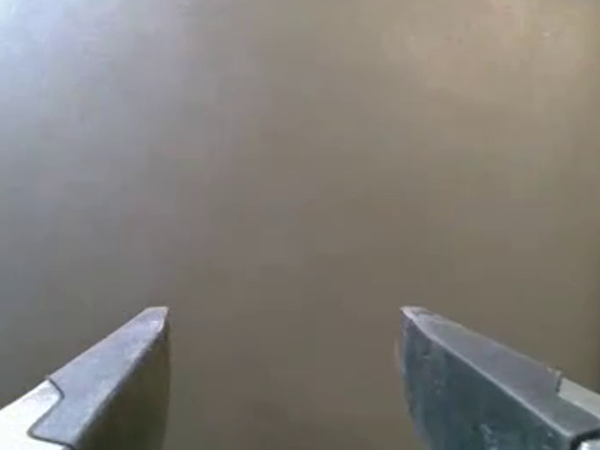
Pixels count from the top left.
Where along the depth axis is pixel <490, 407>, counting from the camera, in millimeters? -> 78 millimeters.
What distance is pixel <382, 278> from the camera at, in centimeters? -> 24.6 centimeters.
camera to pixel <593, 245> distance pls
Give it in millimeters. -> 276 millimeters.
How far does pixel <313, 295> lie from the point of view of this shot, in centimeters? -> 23.6 centimeters.
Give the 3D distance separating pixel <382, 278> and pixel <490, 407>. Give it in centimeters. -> 16.9 centimeters.
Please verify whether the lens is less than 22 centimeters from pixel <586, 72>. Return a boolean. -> False
